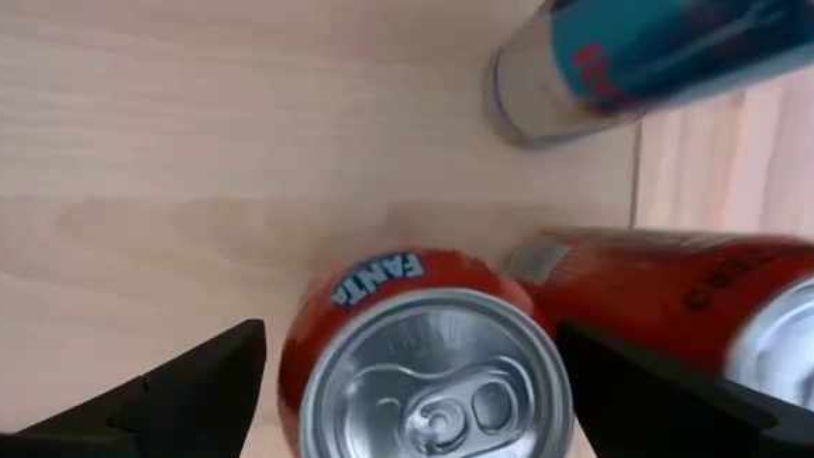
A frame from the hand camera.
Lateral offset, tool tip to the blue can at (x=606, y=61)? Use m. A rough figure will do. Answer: 0.05 m right
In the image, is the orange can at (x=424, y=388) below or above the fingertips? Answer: below
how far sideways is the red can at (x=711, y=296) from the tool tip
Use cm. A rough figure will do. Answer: 7 cm right
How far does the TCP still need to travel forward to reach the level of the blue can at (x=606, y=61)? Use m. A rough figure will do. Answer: 0.04 m
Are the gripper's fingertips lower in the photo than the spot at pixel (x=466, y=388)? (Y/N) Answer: N
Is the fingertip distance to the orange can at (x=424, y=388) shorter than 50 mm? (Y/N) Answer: Y
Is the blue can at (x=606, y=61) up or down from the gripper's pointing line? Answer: up
